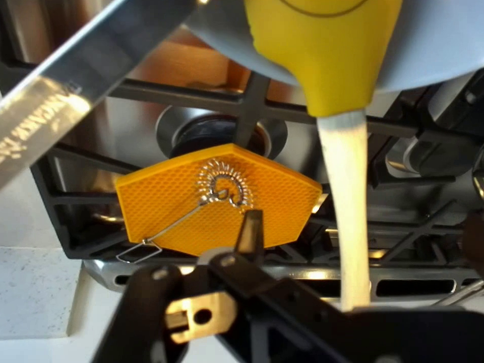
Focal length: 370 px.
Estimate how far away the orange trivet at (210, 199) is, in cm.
30.7
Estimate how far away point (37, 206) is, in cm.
38.4
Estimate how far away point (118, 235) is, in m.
0.37
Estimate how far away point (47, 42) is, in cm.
21.7
